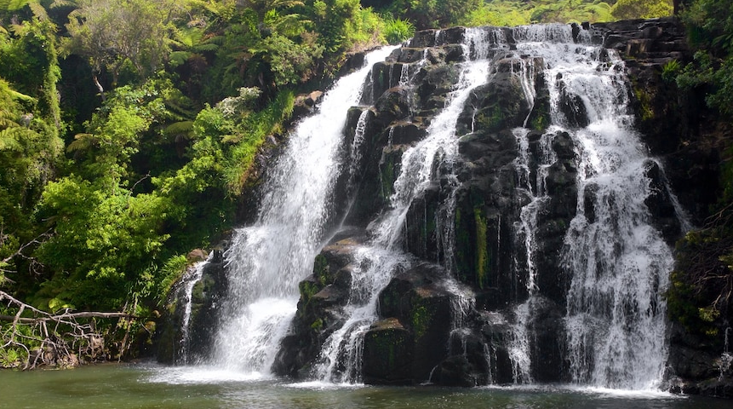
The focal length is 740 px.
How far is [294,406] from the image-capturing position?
15.9 metres

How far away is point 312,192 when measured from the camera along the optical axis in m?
26.9

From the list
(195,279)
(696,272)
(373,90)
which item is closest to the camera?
(696,272)

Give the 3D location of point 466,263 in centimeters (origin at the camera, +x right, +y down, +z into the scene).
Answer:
(282, 166, 2072)

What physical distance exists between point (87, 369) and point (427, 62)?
1651cm

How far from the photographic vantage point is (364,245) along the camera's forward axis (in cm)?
2255

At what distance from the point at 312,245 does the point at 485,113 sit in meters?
7.42

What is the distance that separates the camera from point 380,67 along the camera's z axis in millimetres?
29737

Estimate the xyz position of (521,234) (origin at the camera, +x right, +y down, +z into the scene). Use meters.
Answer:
(4.29, 0.84, 20.44)

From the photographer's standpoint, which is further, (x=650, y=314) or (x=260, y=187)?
(x=260, y=187)

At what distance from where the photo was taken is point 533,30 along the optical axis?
99.1ft

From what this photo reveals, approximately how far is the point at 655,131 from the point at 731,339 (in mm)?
8463

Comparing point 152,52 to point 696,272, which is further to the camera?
point 152,52

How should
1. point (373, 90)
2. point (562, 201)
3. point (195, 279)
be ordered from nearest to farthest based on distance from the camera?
point (562, 201) → point (195, 279) → point (373, 90)

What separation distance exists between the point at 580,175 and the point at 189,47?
21881 millimetres

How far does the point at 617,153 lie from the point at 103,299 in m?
17.6

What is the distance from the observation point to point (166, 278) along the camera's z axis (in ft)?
85.6

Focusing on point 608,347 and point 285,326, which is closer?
point 608,347

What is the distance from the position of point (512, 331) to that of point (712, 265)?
4.99 m

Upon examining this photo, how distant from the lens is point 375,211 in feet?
80.4

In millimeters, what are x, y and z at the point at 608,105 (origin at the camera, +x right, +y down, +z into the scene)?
(7936, -3255, 24282)

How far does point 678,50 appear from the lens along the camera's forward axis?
2594 cm

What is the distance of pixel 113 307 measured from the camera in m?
25.4
